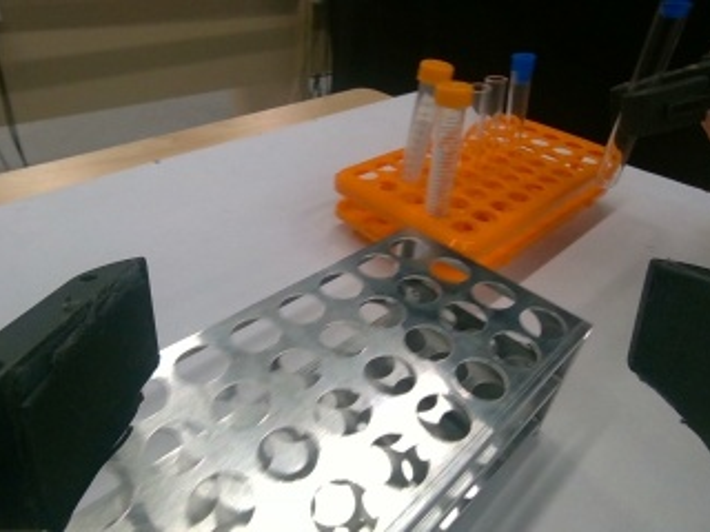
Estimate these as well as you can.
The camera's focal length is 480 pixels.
Find out if the spot at (533,43) is farther than 2 meters from the camera
Write 1 for yes and 0 for no.
=> 0
The spot at (267,466) is how far from the camera?
=> The distance from the camera to the spot at (267,466) is 0.139 meters.
As seen in the photo, which lies farther from the camera: the spot at (635,196) or the spot at (234,83)?
=> Of the spot at (635,196) and the spot at (234,83), the one farther from the camera is the spot at (234,83).
